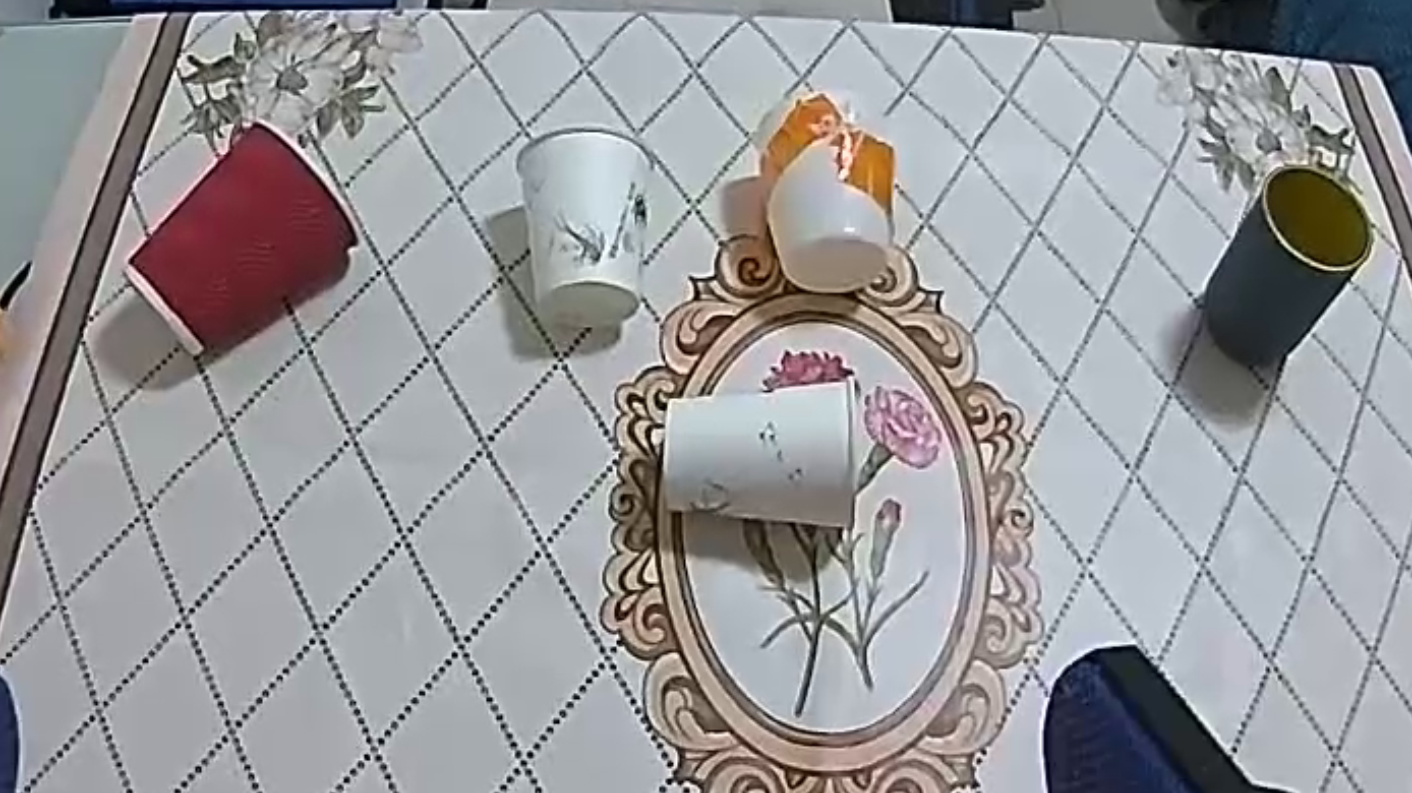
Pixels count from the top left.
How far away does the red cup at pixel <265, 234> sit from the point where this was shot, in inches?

Roughly 24.2 in

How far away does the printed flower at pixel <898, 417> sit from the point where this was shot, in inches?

Roughly 23.9 in

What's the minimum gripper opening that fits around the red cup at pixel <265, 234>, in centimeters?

Roughly 11.1 cm

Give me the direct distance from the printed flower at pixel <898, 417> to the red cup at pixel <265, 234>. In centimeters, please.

Roughly 33.1 cm

